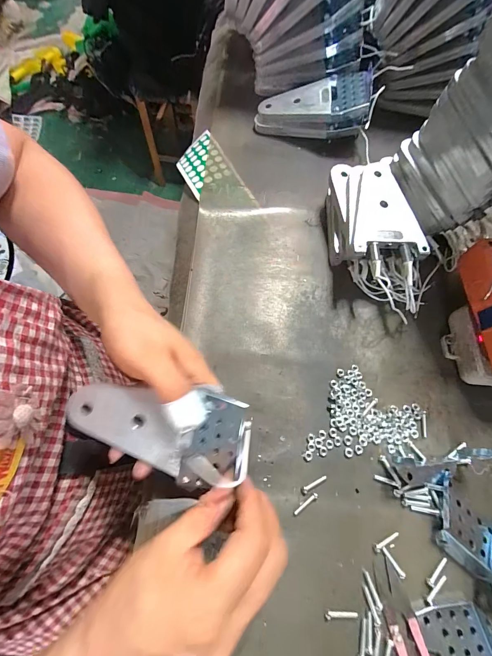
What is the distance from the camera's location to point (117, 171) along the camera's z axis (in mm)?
1380

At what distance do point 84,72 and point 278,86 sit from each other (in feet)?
4.991

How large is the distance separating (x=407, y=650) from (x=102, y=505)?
264 mm

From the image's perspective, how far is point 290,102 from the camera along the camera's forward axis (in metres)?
0.368

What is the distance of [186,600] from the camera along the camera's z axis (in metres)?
0.150

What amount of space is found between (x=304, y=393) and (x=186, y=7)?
0.922m

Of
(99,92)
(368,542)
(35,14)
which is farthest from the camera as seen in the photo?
(35,14)

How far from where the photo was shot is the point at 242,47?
46.1cm

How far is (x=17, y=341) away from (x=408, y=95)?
20.95 inches

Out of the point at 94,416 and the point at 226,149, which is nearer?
the point at 94,416

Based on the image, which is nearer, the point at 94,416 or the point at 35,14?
the point at 94,416

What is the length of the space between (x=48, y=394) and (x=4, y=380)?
39mm

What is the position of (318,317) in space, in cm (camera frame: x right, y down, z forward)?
(7.5, -1.2, 30.2)

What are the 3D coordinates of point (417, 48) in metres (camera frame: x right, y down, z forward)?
(0.211, -0.341, 0.343)

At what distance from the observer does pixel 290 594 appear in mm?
223

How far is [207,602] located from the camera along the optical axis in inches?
5.82

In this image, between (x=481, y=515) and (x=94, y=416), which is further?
(x=481, y=515)

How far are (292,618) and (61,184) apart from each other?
38.3 cm

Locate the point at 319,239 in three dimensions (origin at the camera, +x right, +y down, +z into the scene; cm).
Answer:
(8.7, -10.5, 34.0)

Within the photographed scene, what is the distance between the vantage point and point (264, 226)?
0.333 metres

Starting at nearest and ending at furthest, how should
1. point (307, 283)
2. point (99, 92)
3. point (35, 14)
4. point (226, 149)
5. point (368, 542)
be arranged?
point (368, 542) < point (307, 283) < point (226, 149) < point (99, 92) < point (35, 14)

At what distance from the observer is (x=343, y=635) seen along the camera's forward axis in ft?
0.710

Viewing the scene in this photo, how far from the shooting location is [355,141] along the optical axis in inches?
15.41
